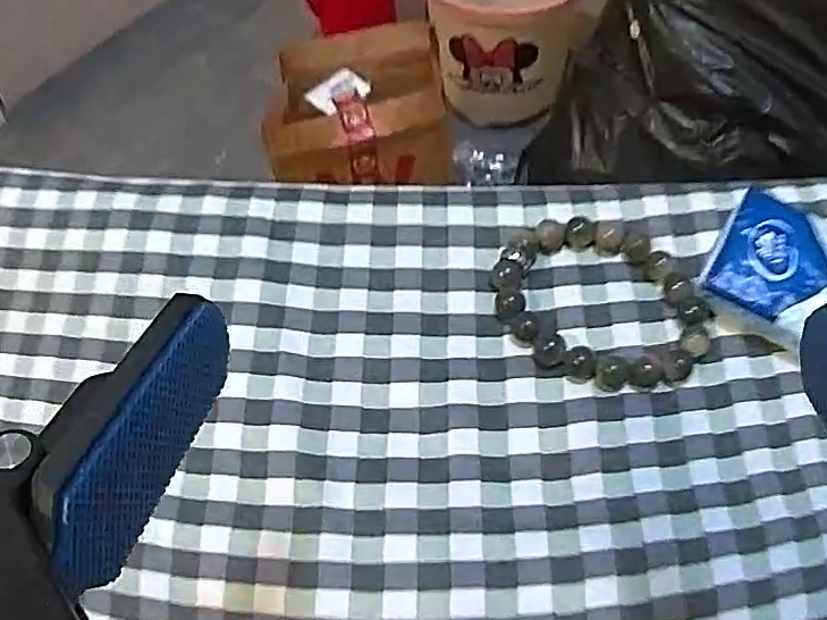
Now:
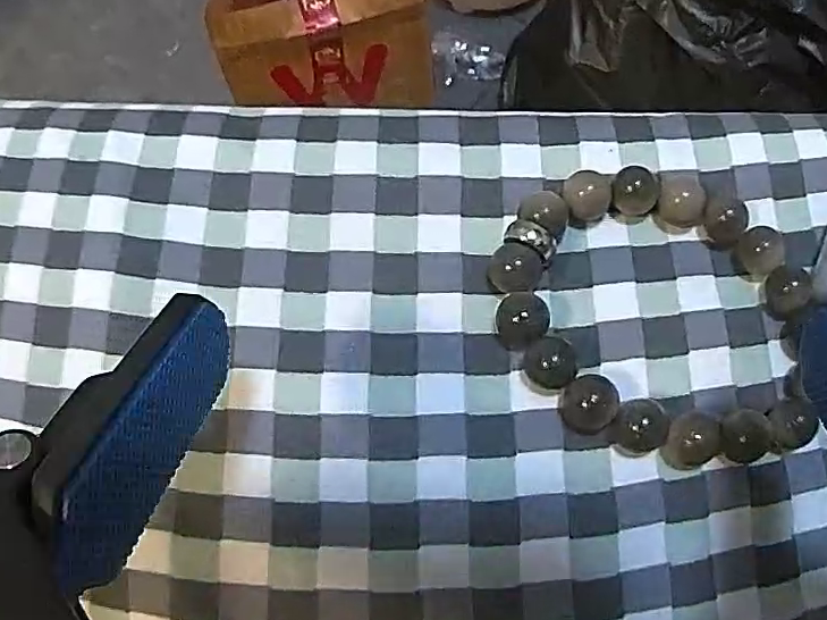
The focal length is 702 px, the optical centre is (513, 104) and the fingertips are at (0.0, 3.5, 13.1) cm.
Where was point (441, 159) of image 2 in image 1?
[455, 215]
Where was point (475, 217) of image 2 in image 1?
[483, 249]
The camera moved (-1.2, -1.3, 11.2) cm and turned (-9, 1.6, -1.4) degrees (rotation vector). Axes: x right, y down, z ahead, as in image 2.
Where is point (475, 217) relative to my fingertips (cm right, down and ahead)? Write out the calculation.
In image 1: (483, 249)
Lens distortion: small
With the camera's turn undone = (483, 249) rotated by (9, -1.6, 1.4) degrees = (462, 136)
Shift in y = 136 - 217 = -81 px
Pixels from centre = 136 - 104 = 32 px
Depth = (focal length * move down - pixels from centre * move ahead) / shift = (702 * (-1.3) - 32 * 11.2) / (-81) = (-912.6 - 358.4) / (-81) = -1271 / (-81) = 15.7 cm
Right of the camera = (x - centre x) * depth / focal length = (475 - 513) * 15.7 / 702 = -0.8 cm
Down from the camera = (y - centre y) * depth / focal length = (217 - 104) * 15.7 / 702 = 2.5 cm
From the fingertips = (right, down, depth) - fingertips = (-0.8, 2.5, 15.7) - (0.0, 3.5, 13.1) = (-0.8, -1.0, 2.6) cm
Between the fingers? no
